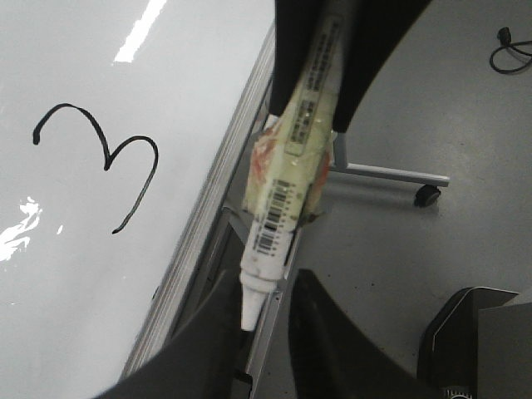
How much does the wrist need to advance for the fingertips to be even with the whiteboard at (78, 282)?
11.7 centimeters.
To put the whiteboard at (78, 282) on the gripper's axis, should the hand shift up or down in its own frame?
Down.
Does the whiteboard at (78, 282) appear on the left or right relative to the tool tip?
Left.
